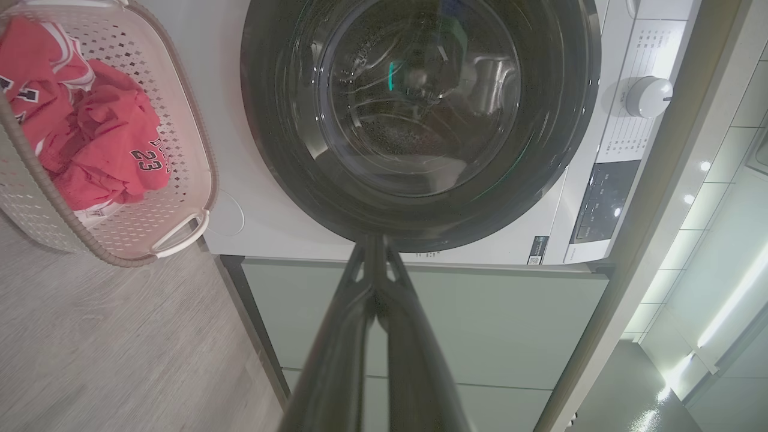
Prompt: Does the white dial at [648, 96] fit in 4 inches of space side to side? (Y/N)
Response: Y.

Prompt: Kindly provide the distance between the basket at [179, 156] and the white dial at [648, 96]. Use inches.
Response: Approximately 28.5 inches.

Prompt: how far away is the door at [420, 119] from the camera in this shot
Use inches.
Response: Approximately 19.0 inches.

